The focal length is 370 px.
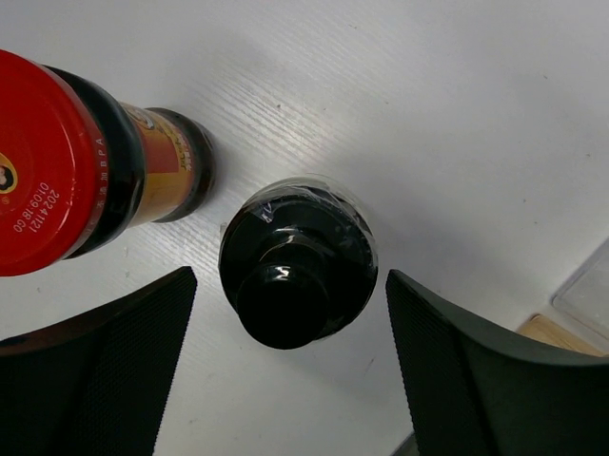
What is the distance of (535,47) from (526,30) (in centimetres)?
1.1

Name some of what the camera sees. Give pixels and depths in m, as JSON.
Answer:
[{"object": "black-capped bottle", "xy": [296, 275], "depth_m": 0.106}]

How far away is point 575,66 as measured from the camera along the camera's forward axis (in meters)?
0.208

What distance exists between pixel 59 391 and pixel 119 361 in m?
0.023

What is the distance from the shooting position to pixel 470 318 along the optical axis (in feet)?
0.310

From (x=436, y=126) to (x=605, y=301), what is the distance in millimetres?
153

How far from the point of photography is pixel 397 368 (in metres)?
0.246

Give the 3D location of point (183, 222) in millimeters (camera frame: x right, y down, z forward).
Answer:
(-77, -5, 239)

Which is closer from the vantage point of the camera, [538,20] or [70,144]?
[70,144]

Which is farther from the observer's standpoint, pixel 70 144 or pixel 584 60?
pixel 584 60

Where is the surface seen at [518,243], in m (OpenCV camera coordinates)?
(0.132, 0.008, 0.227)

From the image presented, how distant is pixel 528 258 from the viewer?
0.228m

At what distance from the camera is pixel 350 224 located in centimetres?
12.2

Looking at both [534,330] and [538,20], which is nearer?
[538,20]

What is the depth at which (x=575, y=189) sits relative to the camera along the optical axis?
8.63 inches

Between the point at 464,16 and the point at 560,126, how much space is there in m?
0.084

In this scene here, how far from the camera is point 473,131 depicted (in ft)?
0.715

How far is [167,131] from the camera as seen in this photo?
16.8cm
